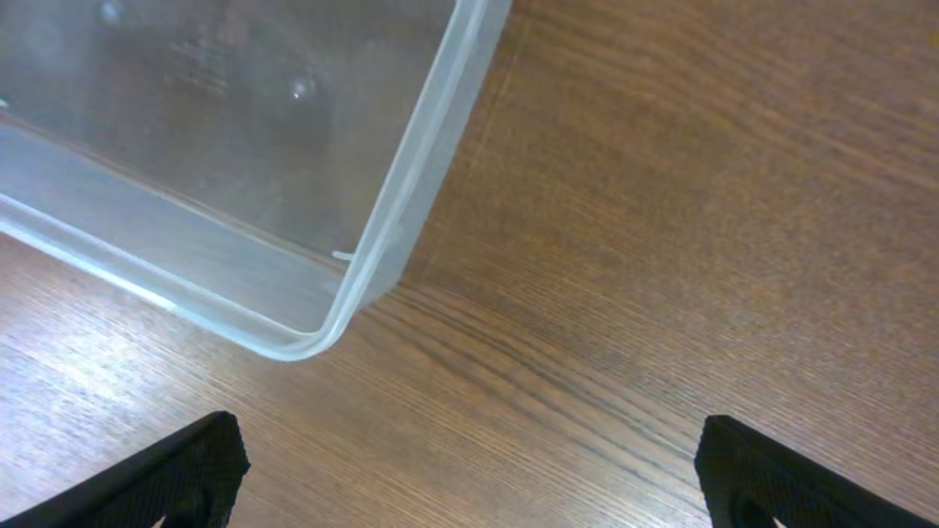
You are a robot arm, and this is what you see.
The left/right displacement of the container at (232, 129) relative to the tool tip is 5.0 inches to the left.
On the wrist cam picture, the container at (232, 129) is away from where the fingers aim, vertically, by 1.2 inches up.
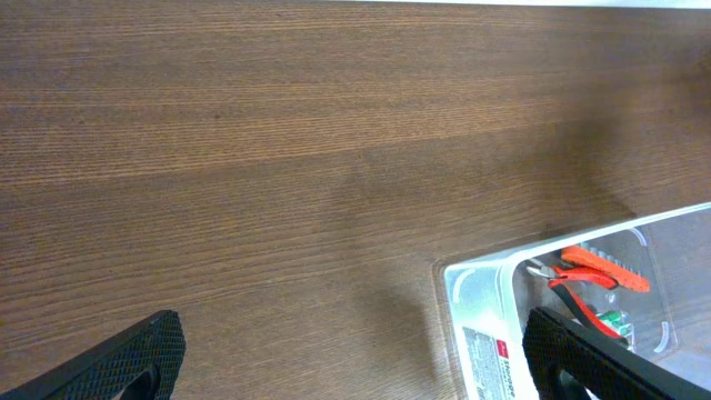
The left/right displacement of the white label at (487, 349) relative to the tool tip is 4.0 inches to the right.
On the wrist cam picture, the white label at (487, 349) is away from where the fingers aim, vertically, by 6.1 inches down.
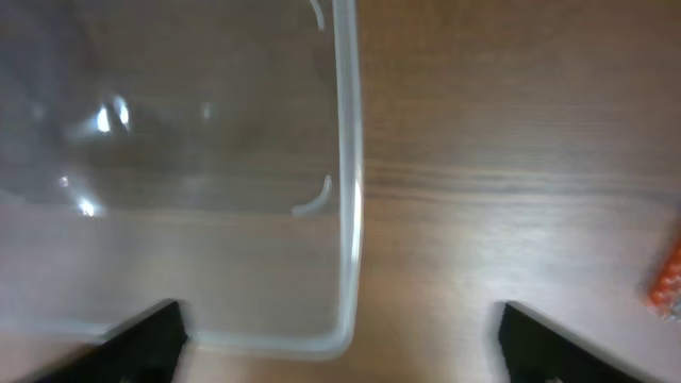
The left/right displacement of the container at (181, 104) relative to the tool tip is 3.9 inches to the left.
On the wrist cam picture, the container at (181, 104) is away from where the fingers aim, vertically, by 1.2 inches up.
